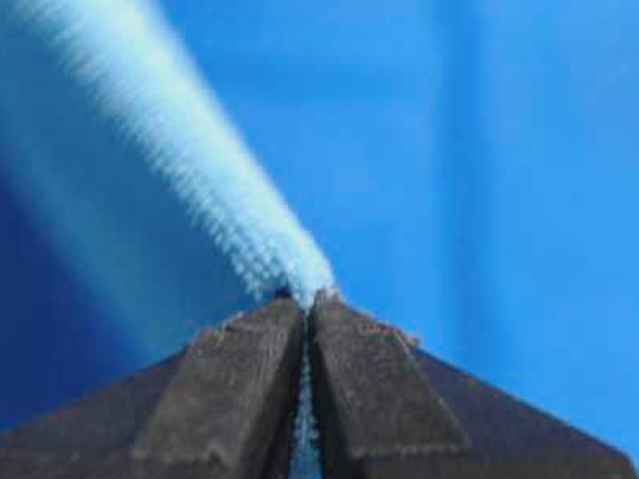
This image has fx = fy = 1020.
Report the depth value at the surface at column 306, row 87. 355 mm
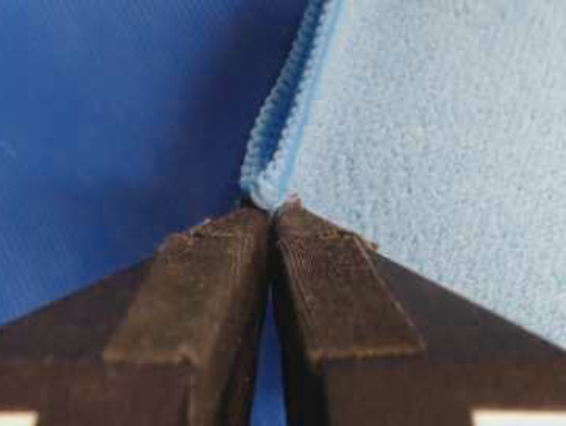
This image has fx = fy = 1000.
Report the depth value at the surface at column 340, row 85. 181 mm
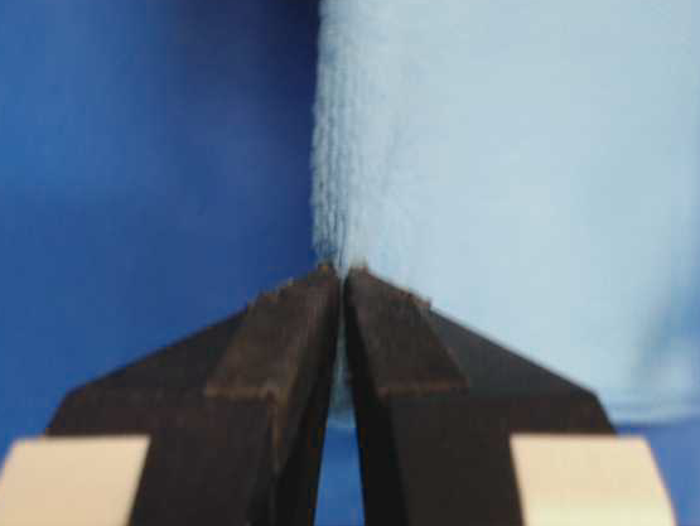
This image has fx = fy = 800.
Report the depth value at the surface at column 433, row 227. 227 mm
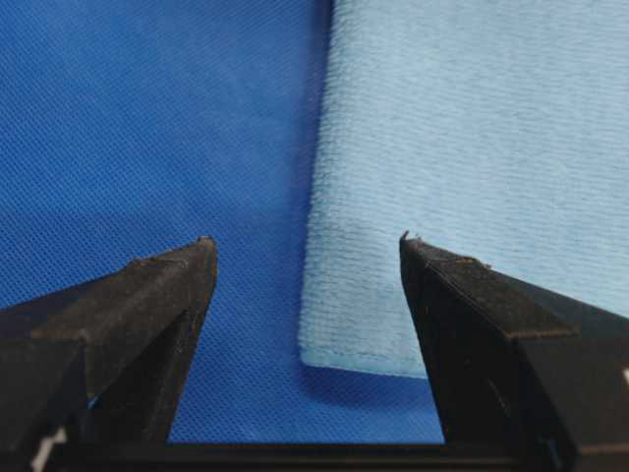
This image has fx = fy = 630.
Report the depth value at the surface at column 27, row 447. 83 mm
